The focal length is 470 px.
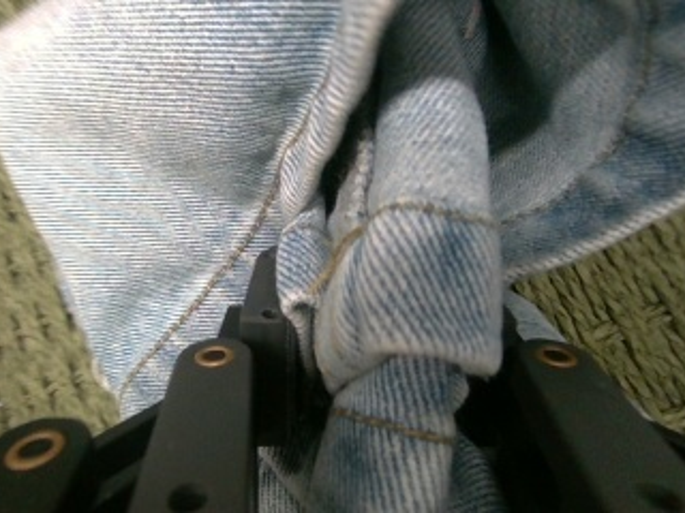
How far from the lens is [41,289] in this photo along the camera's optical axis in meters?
0.160

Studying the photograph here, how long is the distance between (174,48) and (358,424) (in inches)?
2.72

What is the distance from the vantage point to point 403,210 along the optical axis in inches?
2.54

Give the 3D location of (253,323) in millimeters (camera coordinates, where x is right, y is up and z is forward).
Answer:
(-15, -11, 78)

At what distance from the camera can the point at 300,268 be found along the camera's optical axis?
83 millimetres

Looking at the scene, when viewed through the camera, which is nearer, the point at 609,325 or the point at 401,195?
the point at 401,195

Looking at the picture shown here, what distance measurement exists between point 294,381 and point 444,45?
0.061 metres

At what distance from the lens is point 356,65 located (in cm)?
7.3

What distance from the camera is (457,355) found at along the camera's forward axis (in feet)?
0.208

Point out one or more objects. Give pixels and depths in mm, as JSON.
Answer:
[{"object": "denim garment", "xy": [414, 266], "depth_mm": 64}]

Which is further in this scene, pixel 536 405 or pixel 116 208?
pixel 116 208

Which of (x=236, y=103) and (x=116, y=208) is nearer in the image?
(x=236, y=103)

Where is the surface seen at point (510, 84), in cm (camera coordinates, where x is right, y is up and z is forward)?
(3.2, 3.3, 9.0)

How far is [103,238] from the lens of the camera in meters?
0.110

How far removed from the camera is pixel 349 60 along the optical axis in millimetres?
73

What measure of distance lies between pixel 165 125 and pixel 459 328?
0.064 m

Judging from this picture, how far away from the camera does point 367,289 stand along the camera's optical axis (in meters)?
0.064

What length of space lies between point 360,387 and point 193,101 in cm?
5.8
